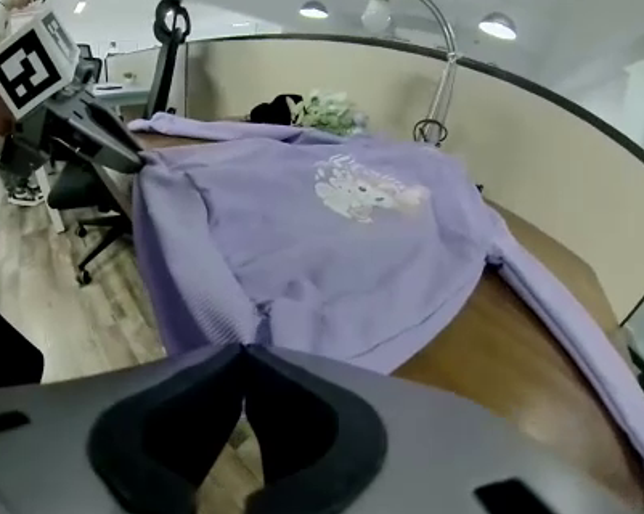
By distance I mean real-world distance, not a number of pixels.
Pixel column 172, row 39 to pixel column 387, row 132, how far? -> Approx. 719 mm
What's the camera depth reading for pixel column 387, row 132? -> Approx. 586 mm
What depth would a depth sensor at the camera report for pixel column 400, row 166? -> Approx. 402 mm
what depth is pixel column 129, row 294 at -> Approx. 808 mm
